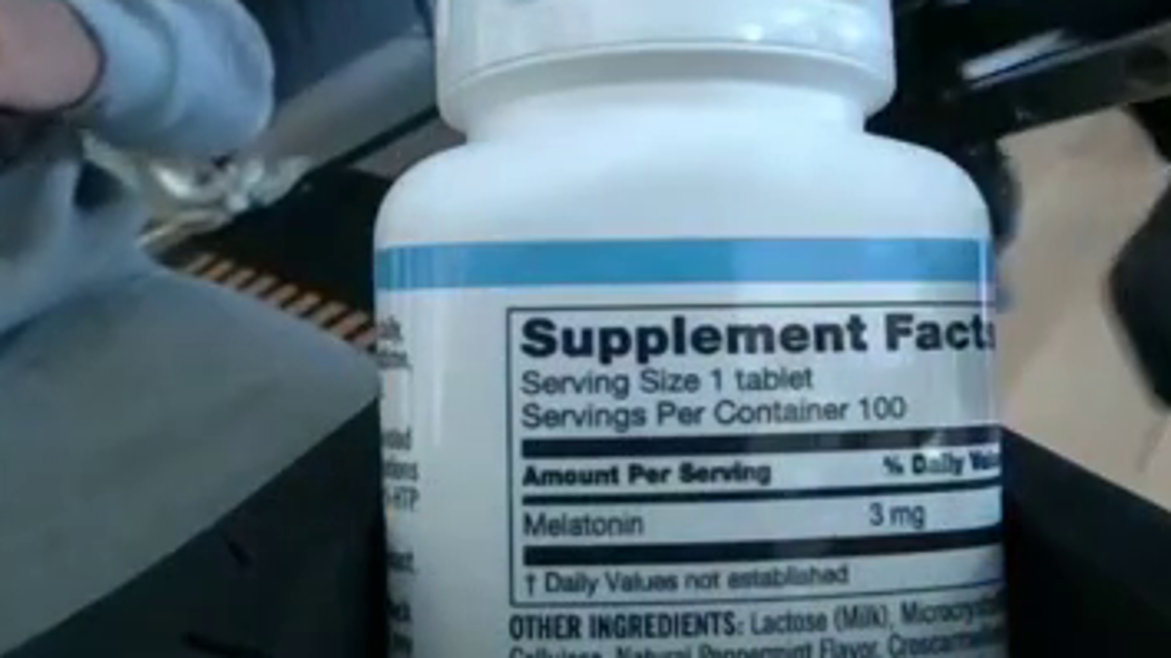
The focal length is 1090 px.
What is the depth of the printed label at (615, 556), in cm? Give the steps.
True size: about 4.4 cm
Edge pixels: (392, 561), (1001, 549)
Size in the image = sqrt((1001 - 392)^2 + (561 - 549)^2) = 609 px
Depth = focal length * true size / size in the image = 1090 * 4.4 / 609 = 7.9 cm
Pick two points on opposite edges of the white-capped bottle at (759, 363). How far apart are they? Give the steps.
True size: about 4.5 cm
Edge pixels: (386, 372), (991, 358)
Size in the image = sqrt((991 - 386)^2 + (372 - 358)^2) = 605 px
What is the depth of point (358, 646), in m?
0.075
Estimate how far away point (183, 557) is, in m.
0.071
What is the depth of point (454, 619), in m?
0.073
